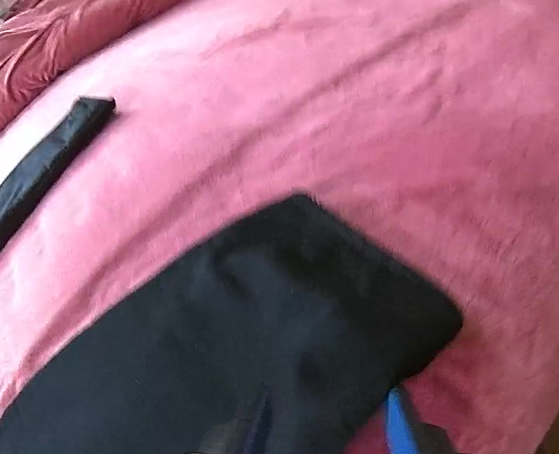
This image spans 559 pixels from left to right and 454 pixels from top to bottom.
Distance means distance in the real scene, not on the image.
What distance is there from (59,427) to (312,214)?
0.199 m

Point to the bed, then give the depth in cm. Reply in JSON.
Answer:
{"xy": [388, 94], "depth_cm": 28.4}

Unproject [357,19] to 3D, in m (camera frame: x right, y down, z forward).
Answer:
(0.094, -0.291, 0.431)

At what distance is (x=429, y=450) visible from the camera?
0.069m

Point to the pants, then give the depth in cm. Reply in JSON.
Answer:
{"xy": [223, 347], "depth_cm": 16.8}

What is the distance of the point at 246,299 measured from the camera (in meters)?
0.182

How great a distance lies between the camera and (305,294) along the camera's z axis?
6.82 inches

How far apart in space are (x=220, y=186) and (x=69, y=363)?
6.14 inches

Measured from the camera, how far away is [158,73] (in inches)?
18.60

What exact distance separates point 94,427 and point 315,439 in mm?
122

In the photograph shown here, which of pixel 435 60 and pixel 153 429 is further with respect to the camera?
pixel 435 60

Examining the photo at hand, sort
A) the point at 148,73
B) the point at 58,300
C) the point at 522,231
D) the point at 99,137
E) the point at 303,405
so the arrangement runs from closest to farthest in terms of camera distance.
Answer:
the point at 303,405 → the point at 522,231 → the point at 58,300 → the point at 99,137 → the point at 148,73

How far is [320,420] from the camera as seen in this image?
13.4 centimetres

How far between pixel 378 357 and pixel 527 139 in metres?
0.201

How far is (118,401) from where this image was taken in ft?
0.533

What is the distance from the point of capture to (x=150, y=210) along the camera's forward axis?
26.2 cm

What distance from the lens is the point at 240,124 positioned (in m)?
0.304

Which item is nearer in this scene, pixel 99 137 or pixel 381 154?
pixel 381 154

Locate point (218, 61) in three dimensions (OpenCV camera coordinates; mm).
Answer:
(-82, -215, 429)
